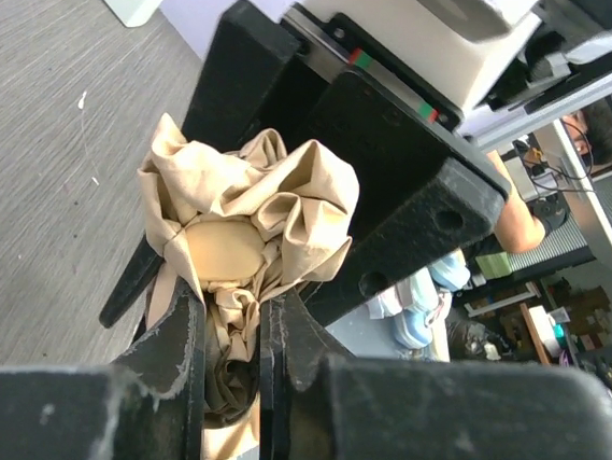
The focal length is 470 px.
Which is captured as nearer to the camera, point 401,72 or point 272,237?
point 272,237

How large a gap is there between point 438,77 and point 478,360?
3182 mm

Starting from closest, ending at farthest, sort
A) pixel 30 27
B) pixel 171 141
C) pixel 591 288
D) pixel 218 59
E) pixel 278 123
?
pixel 171 141 → pixel 218 59 → pixel 278 123 → pixel 30 27 → pixel 591 288

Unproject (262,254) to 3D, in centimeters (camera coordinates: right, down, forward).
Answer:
(-1.1, 0.6, 11.4)

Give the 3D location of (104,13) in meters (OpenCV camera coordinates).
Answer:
(-0.235, -0.253, 0.514)

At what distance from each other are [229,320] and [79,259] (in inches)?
11.06

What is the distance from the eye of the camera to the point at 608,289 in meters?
4.388

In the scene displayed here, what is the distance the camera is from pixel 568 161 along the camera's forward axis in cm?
89.4

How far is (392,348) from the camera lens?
2.668 feet

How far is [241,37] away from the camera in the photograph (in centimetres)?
12.3

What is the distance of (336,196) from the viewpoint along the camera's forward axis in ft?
0.370

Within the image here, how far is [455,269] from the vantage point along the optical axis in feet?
2.801

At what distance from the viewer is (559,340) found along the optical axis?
107.28 inches

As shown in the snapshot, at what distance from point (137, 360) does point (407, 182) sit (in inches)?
3.86

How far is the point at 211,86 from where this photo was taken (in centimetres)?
13.6

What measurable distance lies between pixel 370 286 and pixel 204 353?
83 millimetres

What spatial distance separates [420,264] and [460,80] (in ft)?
0.177

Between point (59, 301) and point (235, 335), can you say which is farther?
point (59, 301)

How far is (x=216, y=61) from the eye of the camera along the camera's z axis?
0.131 meters

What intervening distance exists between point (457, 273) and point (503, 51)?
2.529 feet

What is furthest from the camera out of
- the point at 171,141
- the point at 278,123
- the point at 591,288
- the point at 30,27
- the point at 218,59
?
the point at 591,288

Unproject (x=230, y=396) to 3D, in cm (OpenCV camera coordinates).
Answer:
(-1.8, 4.0, 11.1)

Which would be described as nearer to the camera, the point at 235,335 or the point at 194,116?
the point at 235,335
